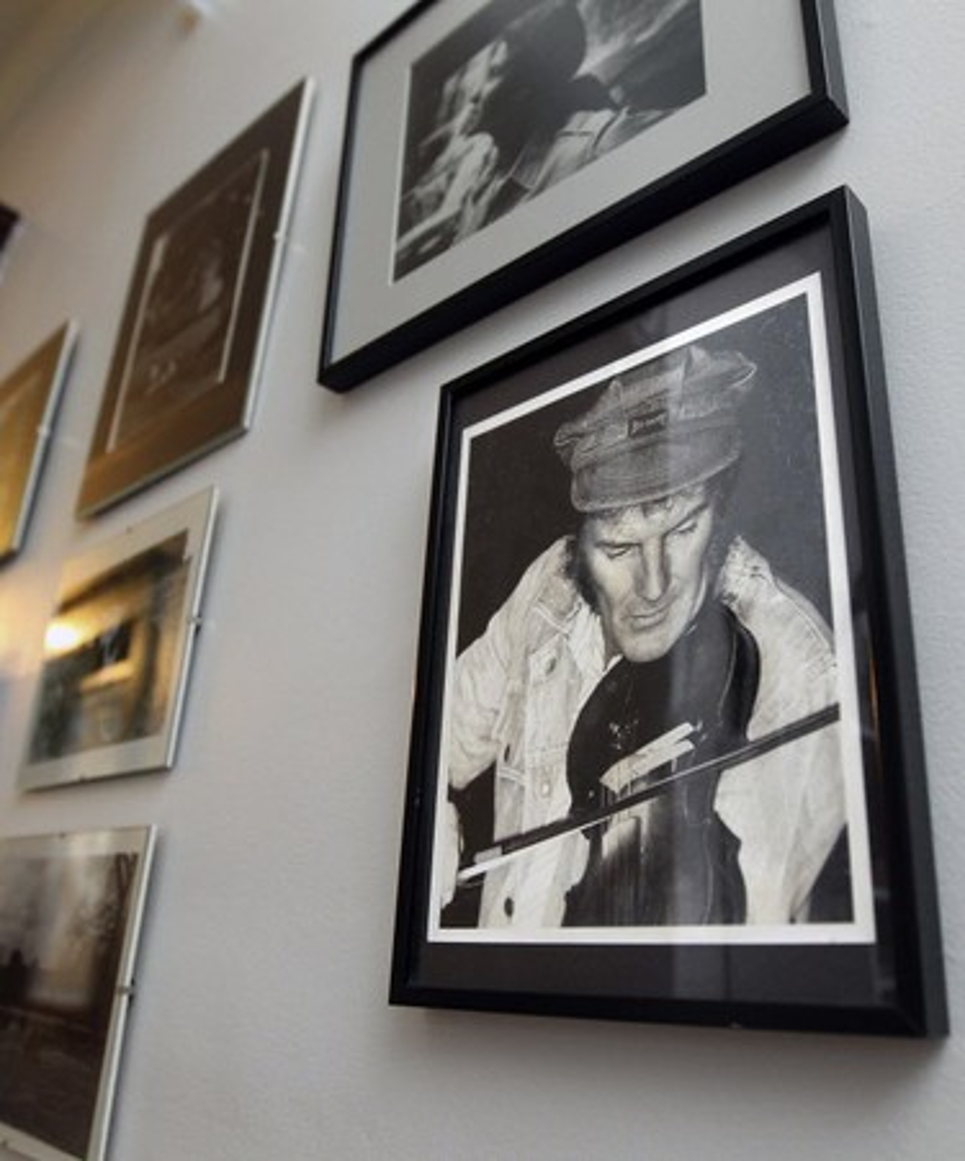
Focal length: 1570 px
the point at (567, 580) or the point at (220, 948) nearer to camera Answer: Between the point at (567, 580) and the point at (220, 948), the one that comes first in depth is the point at (567, 580).
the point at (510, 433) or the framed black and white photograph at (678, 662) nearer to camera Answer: Between the point at (510, 433) and the framed black and white photograph at (678, 662), the one that comes first in depth is the framed black and white photograph at (678, 662).
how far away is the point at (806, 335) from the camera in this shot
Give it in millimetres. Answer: In this image, the depth of the point at (806, 335) is roughly 965 mm.
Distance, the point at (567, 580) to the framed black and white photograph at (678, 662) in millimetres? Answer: The estimated distance from the framed black and white photograph at (678, 662) to the point at (567, 580) is 124 mm.
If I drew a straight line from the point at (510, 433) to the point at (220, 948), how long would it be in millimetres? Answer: The estimated distance from the point at (220, 948) to the point at (510, 433) is 466 mm.
